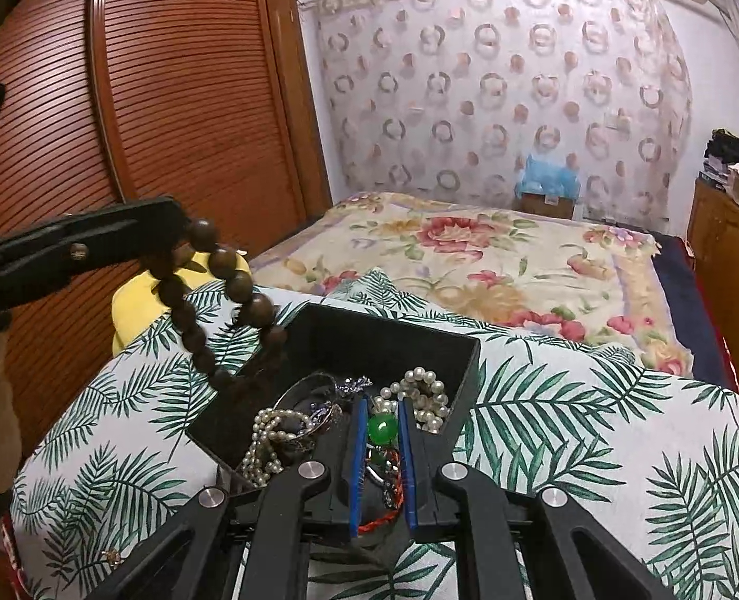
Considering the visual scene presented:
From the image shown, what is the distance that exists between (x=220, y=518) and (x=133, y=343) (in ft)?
1.33

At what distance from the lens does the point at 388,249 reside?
1047 mm

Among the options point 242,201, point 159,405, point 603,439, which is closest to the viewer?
point 603,439

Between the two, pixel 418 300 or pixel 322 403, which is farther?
pixel 418 300

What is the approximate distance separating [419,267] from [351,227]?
1.231ft

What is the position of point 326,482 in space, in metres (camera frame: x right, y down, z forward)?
(-0.012, 0.047, 0.073)

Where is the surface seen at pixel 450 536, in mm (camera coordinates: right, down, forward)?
(19, 57, 61)

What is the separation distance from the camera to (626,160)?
1.26 metres

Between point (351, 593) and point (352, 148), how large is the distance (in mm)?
2305

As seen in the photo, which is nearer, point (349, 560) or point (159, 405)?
point (349, 560)

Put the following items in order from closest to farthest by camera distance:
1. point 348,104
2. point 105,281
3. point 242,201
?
1. point 105,281
2. point 242,201
3. point 348,104

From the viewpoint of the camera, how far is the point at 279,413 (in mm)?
185

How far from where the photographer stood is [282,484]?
69 millimetres

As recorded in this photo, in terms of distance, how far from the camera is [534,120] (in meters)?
1.47

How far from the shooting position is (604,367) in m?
0.19

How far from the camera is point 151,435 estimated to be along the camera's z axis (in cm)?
22.0

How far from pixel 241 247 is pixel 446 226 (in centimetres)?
74.4

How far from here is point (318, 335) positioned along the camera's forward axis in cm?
23.6

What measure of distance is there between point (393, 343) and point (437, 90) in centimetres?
194.7

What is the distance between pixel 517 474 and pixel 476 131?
1950mm

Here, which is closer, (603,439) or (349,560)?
(349,560)

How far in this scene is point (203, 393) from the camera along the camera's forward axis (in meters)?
0.26

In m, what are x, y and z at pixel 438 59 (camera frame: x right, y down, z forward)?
(0.384, -1.427, 1.489)
